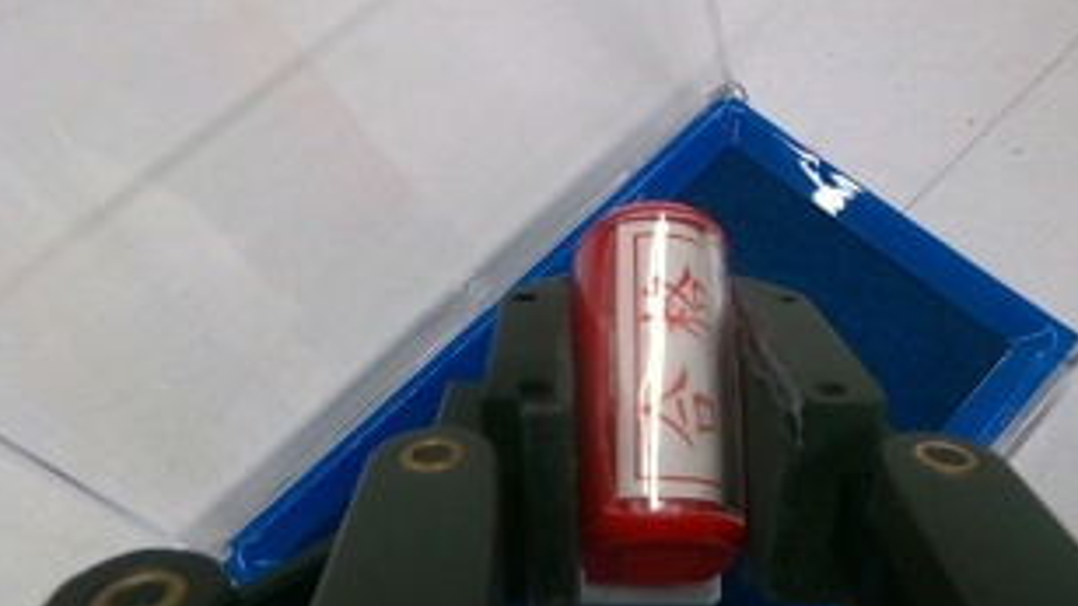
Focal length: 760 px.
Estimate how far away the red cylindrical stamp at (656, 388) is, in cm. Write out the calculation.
True span ≈ 5.2 cm
Edge pixels: (649, 204), (665, 582)
Apparent span = sqrt((665 - 649)^2 + (582 - 204)^2) = 378 px
Depth = focal length * true span / apparent span = 760 * 5.2 / 378 = 10.5 cm
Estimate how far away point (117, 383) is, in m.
0.158
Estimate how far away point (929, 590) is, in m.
0.066
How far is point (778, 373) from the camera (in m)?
0.089
